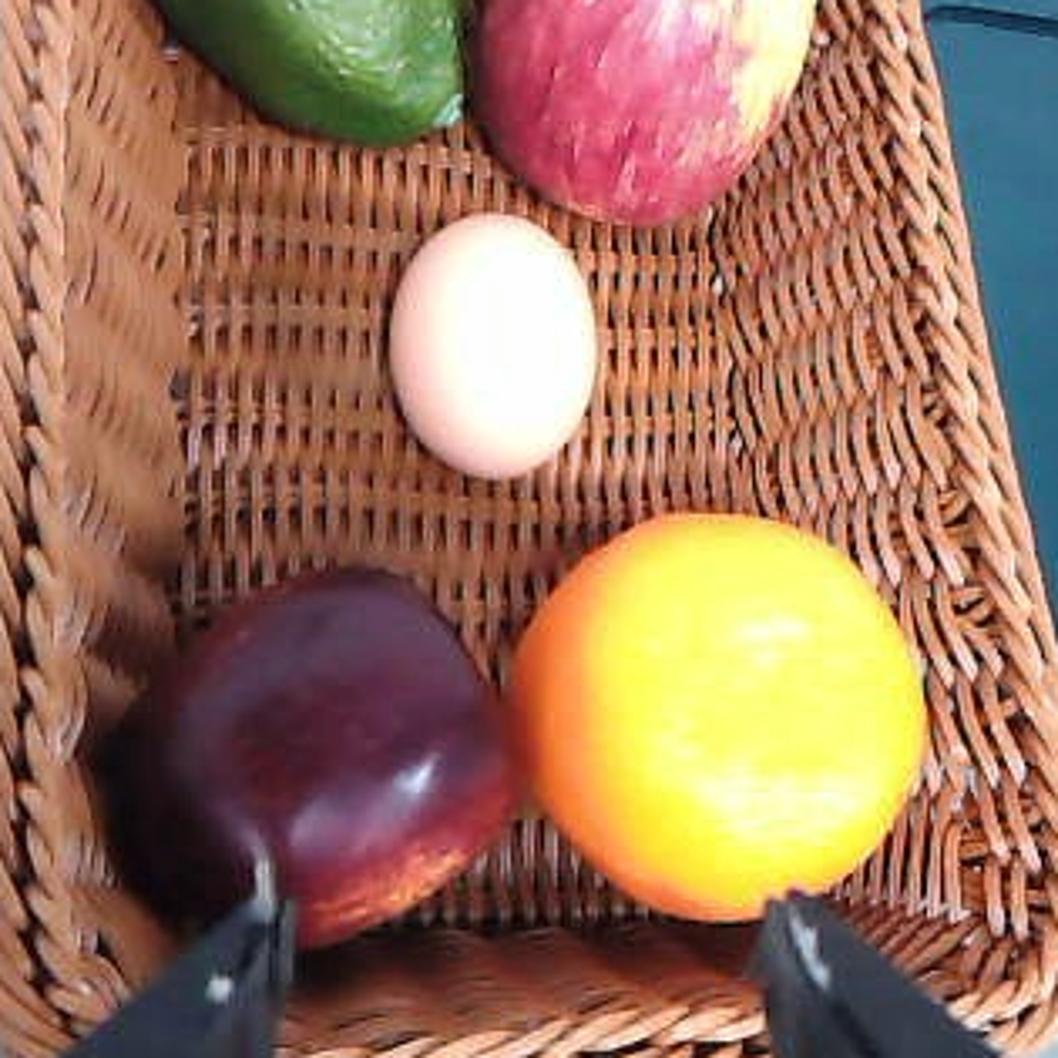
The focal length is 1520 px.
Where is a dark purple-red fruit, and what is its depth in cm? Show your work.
Pixel: (317, 747)
Edge pixels: (139, 886), (465, 653)
Size in pixels = √((465 − 139)² + (886 − 653)²) = 401 px
Real size ≈ 6.7 cm
Depth = focal length × real size ÷ size in pixels = 1520 × 6.7 ÷ 401 = 25.4 cm
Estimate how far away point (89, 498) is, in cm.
26.6
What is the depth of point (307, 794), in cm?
24.2
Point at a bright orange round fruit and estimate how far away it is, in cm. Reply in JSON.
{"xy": [720, 717], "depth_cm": 26.4}
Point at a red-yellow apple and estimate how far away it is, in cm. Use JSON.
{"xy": [643, 28], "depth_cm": 30.6}
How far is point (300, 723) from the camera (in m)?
0.244
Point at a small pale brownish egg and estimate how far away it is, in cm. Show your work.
Pixel: (495, 344)
Edge pixels: (495, 213), (495, 478)
Size in pixels = 478 − 213 = 265 px
Real size ≈ 5.6 cm
Depth = focal length × real size ÷ size in pixels = 1520 × 5.6 ÷ 265 = 32.1 cm
